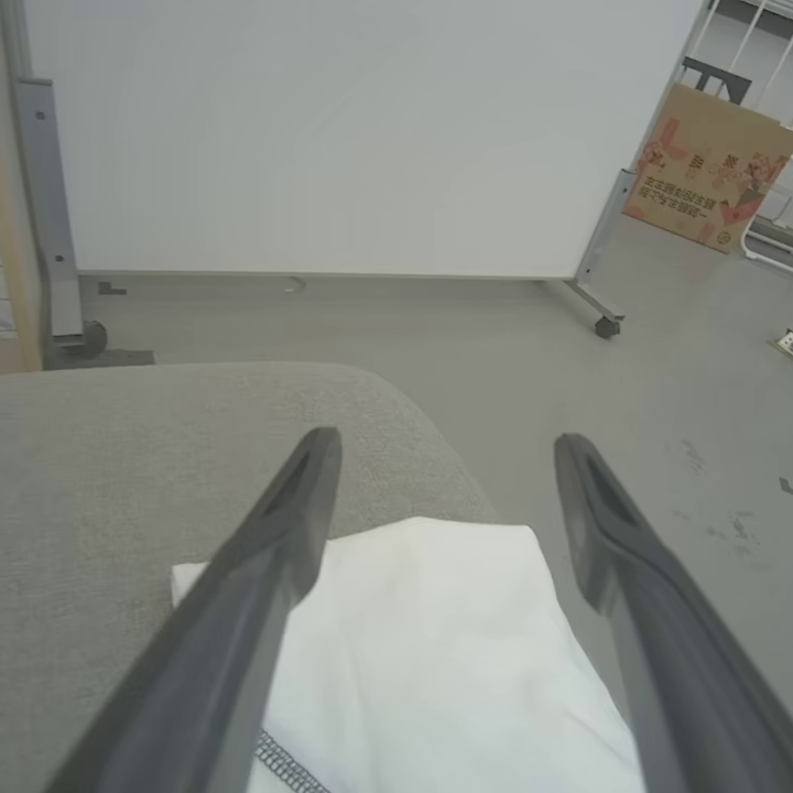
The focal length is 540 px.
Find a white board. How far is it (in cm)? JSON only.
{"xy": [338, 133], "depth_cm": 92.8}
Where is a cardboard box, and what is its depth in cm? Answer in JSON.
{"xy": [712, 166], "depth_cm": 204.5}
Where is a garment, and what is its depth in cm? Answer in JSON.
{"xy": [426, 650], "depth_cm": 24.7}
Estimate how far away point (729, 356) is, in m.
1.494
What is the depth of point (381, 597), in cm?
26.3
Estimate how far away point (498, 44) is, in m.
0.940
